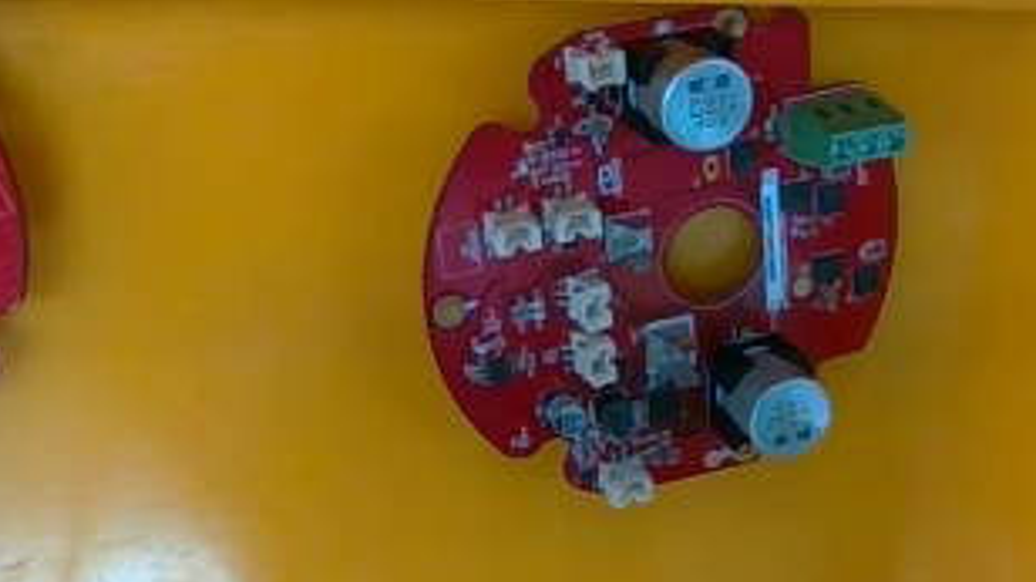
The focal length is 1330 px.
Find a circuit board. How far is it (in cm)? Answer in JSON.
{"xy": [533, 267], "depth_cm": 23.3}
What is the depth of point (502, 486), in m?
0.265
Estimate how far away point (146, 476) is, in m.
0.262
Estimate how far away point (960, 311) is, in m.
0.256
